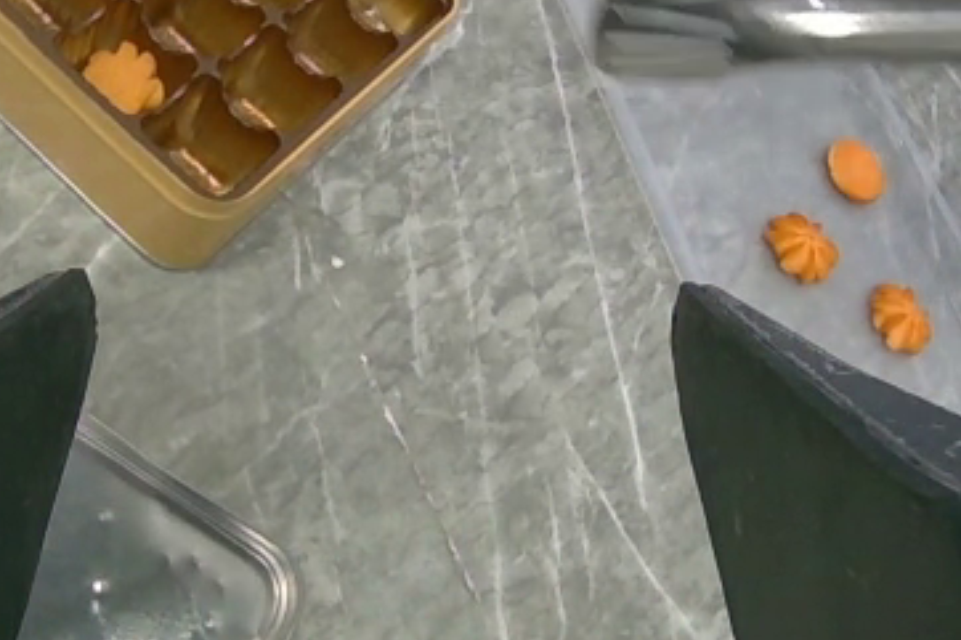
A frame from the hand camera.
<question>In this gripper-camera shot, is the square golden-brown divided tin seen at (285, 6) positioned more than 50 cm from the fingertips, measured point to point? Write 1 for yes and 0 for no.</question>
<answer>0</answer>
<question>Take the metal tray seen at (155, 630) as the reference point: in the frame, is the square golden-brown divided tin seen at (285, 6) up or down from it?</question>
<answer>up</answer>
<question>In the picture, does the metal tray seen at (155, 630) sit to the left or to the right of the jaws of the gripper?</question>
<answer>left</answer>
